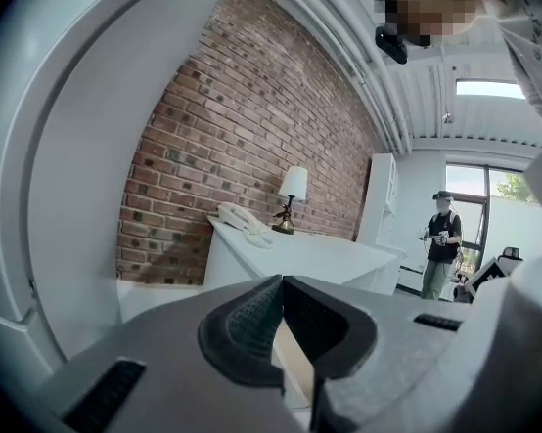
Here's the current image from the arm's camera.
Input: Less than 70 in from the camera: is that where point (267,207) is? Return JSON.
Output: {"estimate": true}
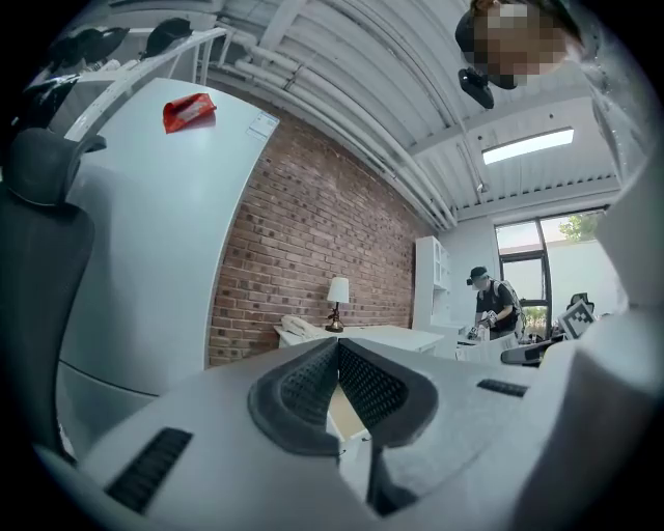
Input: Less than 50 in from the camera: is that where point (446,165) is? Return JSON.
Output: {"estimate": false}
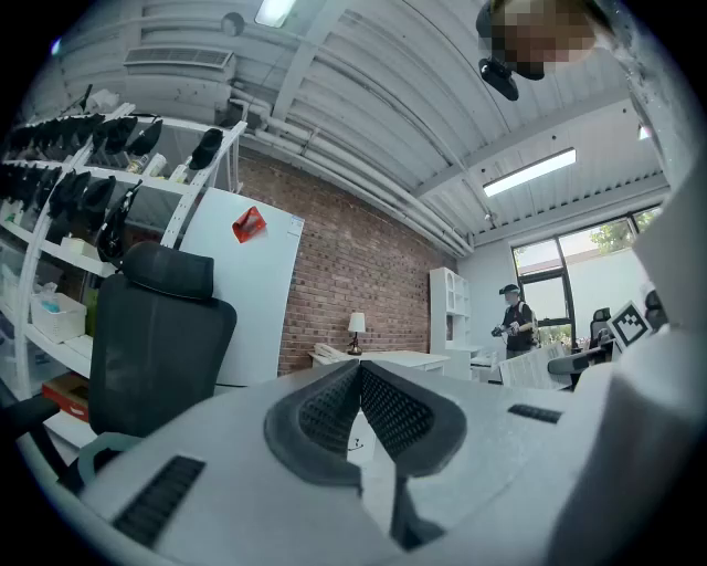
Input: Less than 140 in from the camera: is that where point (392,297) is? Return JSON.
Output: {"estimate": true}
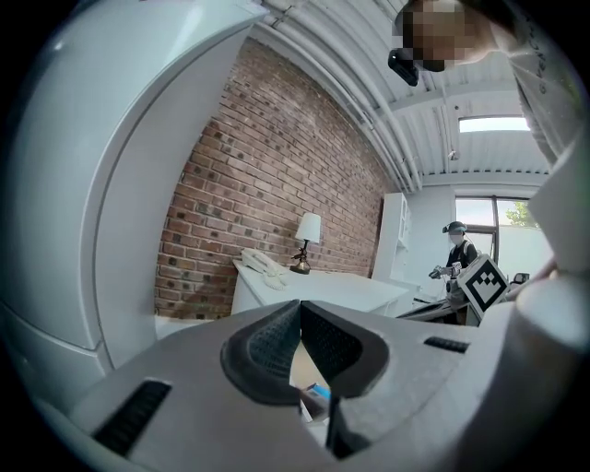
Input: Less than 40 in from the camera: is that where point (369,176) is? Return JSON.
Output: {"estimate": false}
